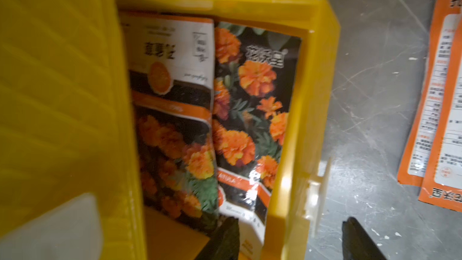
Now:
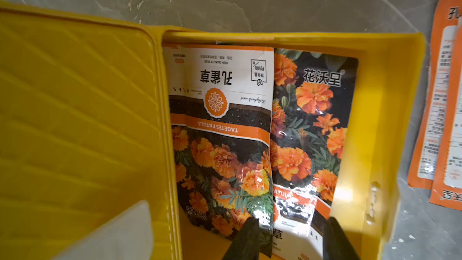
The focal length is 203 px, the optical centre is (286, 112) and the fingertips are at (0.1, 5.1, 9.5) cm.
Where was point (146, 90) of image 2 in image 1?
[94, 59]
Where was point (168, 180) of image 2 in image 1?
[127, 170]
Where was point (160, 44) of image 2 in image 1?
[112, 3]
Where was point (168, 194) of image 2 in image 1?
[126, 186]
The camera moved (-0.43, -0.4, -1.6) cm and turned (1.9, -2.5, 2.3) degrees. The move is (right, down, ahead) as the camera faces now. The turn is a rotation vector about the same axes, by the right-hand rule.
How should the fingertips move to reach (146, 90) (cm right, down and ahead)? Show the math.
Same point in image 1: (94, 59)
Lens distortion: small
Without the rotation = (94, 59) rotated by (-1.9, 2.5, -2.3) degrees = (110, 75)
Parallax in x = 110 - 146 = -36 px
Pixels from centre = 110 - 286 = -176 px
Depth = (focal length * move right - pixels from centre * move ahead) / parallax = (203 * (-0.43) - (-176) * (-1.6)) / (-36) = (-87.29 - 281.6) / (-36) = -368.89 / (-36) = 10.2 cm
Right of the camera = (x - centre x) * depth / focal length = (146 - 286) * 10.2 / 203 = -7.0 cm
Down from the camera = (y - centre y) * depth / focal length = (90 - 112) * 10.2 / 203 = -1.1 cm
Offset = (right, down, depth) - fingertips = (-7.0, -1.1, 10.2) - (0.1, 5.1, 9.5) = (-7.1, -6.2, 0.7) cm
Would the fingertips close on that exact spot? no
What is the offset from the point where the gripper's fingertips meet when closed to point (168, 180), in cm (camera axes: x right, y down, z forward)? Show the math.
Same point in image 1: (127, 170)
Lens distortion: small
Without the rotation = (127, 170) rotated by (-1.9, 2.5, -2.3) degrees = (142, 181)
Parallax in x = 142 - 168 = -26 px
Pixels from centre = 142 - 286 = -144 px
Depth = (focal length * move right - pixels from centre * move ahead) / parallax = (203 * (-0.43) - (-144) * (-1.6)) / (-26) = (-87.29 - 230.4) / (-26) = -317.69 / (-26) = 12.2 cm
Right of the camera: about -7.1 cm
Down from the camera: about 3.8 cm
Offset = (right, down, depth) - fingertips = (-7.1, 3.8, 12.2) - (0.1, 5.1, 9.5) = (-7.2, -1.3, 2.7) cm
Would the fingertips close on that exact spot? no
